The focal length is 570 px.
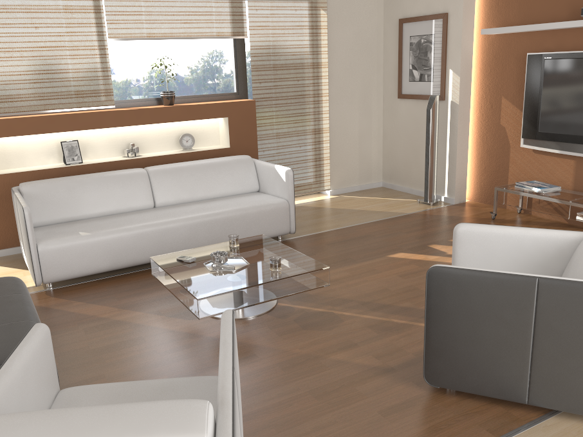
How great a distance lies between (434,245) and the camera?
4.93 metres

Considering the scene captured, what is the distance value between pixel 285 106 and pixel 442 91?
5.55 feet

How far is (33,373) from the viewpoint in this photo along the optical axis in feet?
6.39

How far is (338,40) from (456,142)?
178cm

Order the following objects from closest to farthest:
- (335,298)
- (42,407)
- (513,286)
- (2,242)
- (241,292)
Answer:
(42,407) → (513,286) → (241,292) → (335,298) → (2,242)

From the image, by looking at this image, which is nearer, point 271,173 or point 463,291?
point 463,291

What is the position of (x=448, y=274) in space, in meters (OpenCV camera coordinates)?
(0.70, 0.25, 2.55)

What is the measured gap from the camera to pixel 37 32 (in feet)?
16.2

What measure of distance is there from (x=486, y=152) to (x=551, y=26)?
57.7 inches

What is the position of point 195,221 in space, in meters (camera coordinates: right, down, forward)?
(-0.79, 0.03, 4.68)

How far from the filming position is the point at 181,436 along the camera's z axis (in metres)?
1.39

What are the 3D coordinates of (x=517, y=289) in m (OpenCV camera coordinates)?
(0.96, 0.30, 2.44)

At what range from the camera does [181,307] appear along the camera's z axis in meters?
3.83

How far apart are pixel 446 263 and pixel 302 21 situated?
3.23 metres

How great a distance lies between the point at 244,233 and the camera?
4.93 metres

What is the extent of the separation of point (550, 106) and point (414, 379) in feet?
11.5

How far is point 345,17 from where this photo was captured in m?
6.51

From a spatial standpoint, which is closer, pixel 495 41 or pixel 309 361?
pixel 309 361

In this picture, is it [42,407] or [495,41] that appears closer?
[42,407]

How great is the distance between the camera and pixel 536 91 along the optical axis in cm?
538

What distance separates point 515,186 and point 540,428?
336 cm

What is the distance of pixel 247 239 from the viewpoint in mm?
4285

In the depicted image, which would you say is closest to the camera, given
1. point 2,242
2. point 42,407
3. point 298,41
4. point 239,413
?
point 239,413
